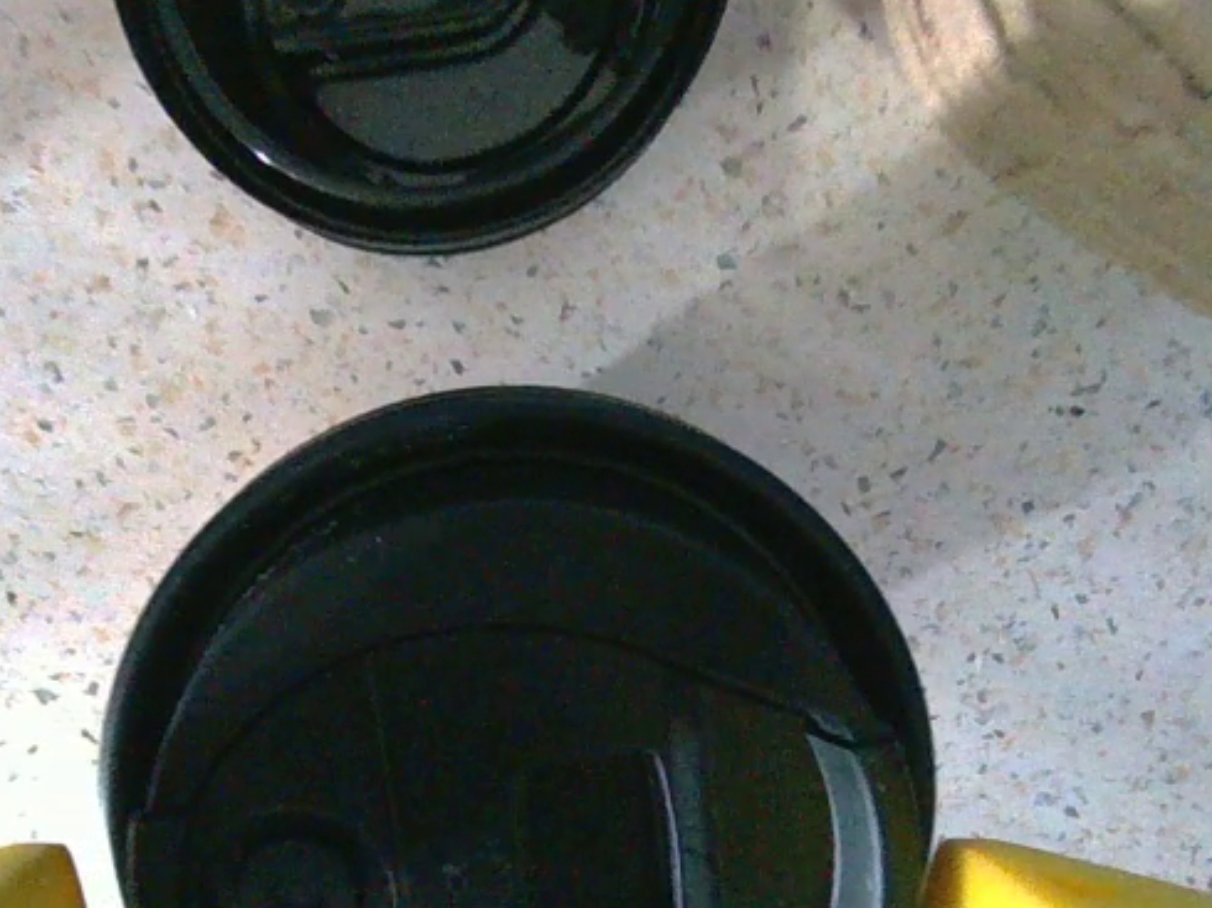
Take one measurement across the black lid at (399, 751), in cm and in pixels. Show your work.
True size: about 8.1 cm
Edge pixels: (107, 753), (928, 749)
Size in the image = sqrt((928 - 107)^2 + (753 - 749)^2) = 821 px
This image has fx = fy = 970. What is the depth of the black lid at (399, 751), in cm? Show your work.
Distance from the camera = focal length * true size / size in the image = 970 * 8.1 / 821 = 9.6 cm
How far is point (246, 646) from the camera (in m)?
0.086
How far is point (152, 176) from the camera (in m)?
0.181
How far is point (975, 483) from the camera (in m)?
0.189
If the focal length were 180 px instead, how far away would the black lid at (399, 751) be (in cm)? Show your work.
Distance from the camera = focal length * true size / size in the image = 180 * 8.1 / 821 = 1.8 cm
